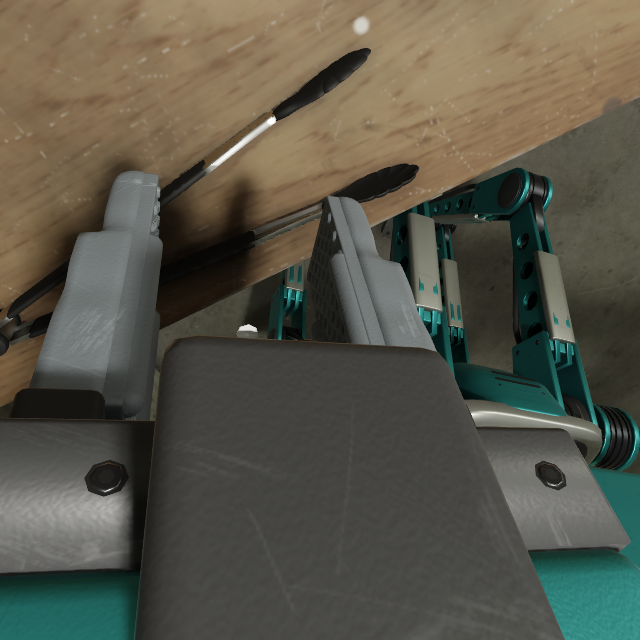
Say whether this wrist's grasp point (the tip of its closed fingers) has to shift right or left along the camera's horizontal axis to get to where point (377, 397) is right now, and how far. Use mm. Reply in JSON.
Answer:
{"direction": "right", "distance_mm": 28}

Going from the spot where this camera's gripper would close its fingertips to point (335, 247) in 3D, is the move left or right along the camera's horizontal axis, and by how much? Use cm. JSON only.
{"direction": "right", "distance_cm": 2.7}

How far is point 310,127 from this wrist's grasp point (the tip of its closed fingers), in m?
0.16

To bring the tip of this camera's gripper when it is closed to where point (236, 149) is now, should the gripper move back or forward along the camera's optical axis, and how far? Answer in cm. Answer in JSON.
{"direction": "forward", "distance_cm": 12.3}

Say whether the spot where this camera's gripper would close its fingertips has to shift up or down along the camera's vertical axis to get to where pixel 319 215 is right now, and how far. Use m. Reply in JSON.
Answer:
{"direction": "up", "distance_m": 0.032}

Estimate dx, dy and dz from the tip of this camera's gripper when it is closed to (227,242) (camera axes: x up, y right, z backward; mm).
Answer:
(19, -31, -162)

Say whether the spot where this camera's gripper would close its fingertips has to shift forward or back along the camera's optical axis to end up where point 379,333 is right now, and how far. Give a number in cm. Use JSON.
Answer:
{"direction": "back", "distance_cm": 4.3}

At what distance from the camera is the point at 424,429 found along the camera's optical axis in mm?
52

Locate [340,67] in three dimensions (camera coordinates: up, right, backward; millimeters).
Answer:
(120, 10, -262)

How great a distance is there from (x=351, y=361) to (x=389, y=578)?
22 millimetres

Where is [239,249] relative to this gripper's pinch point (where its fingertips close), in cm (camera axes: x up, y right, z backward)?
(1.4, -2.3, -15.3)

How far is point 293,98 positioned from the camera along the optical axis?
272 mm

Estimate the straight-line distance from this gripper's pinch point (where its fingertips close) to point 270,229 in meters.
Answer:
0.17

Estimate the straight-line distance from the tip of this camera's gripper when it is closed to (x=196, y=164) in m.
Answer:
0.15

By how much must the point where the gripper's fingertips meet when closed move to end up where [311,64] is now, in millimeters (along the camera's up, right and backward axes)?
(104, 18, -125)

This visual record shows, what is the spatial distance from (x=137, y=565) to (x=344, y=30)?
27.5cm

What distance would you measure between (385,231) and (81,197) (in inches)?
41.65

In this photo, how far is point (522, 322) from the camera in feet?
2.54

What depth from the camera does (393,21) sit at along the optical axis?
27.3 cm

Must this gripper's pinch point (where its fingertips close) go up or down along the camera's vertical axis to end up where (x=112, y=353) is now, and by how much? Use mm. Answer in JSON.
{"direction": "down", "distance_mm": 32}
